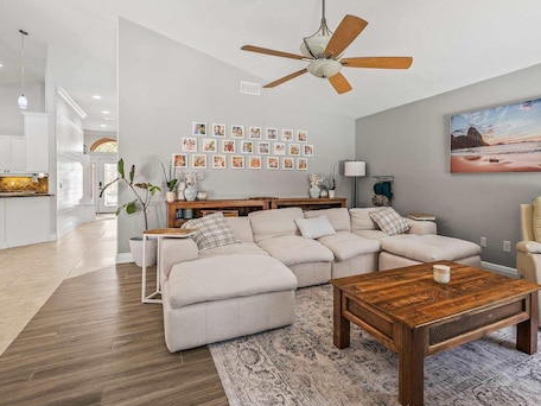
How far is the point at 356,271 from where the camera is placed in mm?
3497

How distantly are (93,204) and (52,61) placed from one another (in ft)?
15.5

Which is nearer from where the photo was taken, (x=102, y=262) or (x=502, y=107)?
(x=502, y=107)

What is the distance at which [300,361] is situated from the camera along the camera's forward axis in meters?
1.98

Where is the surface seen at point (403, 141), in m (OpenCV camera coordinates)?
(2.30, -1.05, 4.67)

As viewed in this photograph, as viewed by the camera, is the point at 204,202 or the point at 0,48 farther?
the point at 0,48

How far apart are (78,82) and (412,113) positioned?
6.61m

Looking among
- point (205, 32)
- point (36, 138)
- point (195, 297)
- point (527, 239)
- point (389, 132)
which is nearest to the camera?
point (195, 297)

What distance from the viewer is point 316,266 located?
3.29 meters

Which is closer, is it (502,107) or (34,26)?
(502,107)

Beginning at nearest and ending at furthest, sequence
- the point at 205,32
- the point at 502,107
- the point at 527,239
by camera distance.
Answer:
the point at 527,239 < the point at 502,107 < the point at 205,32

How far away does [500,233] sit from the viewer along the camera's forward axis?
339 cm

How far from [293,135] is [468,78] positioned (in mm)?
2874

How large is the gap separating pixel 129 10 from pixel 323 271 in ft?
13.8

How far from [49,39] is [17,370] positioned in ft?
17.2

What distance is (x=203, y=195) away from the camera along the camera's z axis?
4714 millimetres

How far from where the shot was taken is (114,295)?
3.32 meters

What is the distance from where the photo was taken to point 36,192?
257 inches

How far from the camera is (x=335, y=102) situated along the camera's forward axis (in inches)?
208

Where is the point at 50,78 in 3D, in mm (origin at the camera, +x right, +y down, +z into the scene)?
(-4250, -2458, 6077)

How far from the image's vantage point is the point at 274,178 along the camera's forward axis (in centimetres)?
532

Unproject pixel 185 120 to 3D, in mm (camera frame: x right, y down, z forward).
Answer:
(-1309, -1331, 4741)

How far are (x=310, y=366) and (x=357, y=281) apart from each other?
2.10 ft
